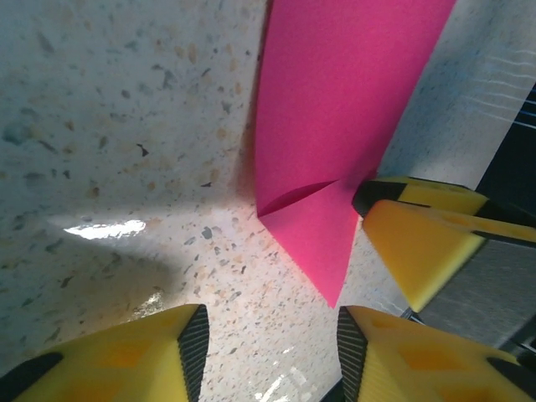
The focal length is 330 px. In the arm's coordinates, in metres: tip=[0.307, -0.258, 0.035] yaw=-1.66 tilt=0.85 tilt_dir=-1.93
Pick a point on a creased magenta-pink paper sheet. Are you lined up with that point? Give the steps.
Creased magenta-pink paper sheet: pixel (345, 60)
Spot straight below the gripper: (215, 273)
Error right in the picture ≈ 0.058 m
Error up in the picture ≈ 0.055 m
Picture right, in the arm's axes = (cos(yaw), sin(yaw)) = (cos(-1.66), sin(-1.66)) = (-0.089, -0.996)
Picture up, in the arm's axes = (-sin(yaw), cos(yaw)) = (0.996, -0.089)
Move = error right × picture right + error up × picture up = 0.058 × (-0.089, -0.996) + 0.055 × (0.996, -0.089) = (0.050, -0.063) m
Target = tip + move = (0.307, -0.258) + (0.050, -0.063) = (0.357, -0.321) m
Distance to move = √(0.050² + (-0.063)²) = 0.080 m
Lined up (within 0.02 m)? 0.080 ≥ 0.02, so no
